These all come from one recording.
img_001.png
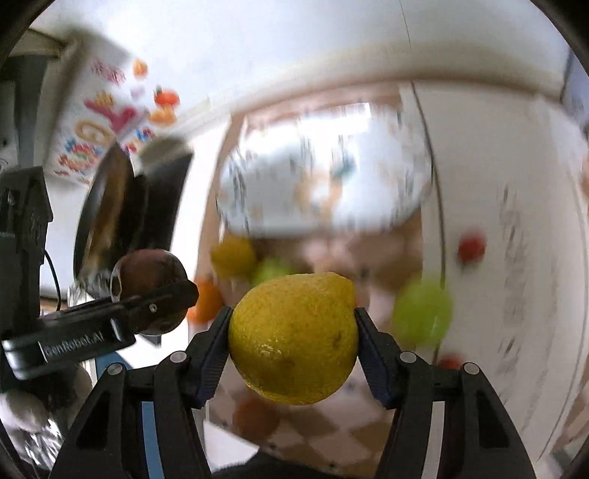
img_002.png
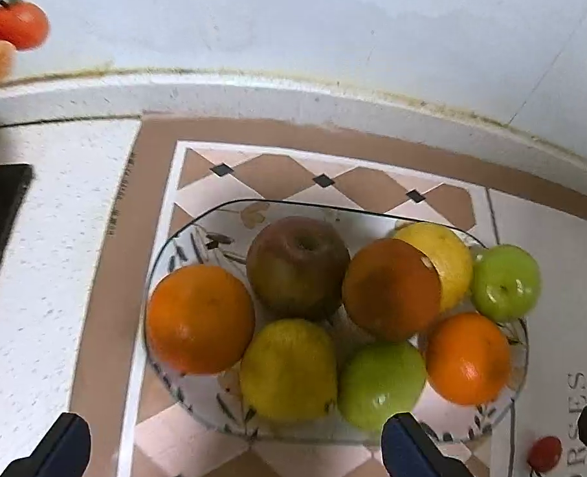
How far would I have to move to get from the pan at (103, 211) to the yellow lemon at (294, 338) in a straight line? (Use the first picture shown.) Approx. 38 centimetres
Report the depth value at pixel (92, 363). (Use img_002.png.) Approx. 23 centimetres
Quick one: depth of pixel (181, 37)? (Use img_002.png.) Approx. 28 centimetres
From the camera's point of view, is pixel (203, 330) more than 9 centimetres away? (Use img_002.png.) Yes
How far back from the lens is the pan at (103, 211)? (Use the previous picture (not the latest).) Approx. 28 centimetres
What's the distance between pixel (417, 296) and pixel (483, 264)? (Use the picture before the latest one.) Approx. 9 centimetres
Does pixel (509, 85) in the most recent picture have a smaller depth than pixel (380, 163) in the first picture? No
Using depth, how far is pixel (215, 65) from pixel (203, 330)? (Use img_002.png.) Approx. 22 centimetres
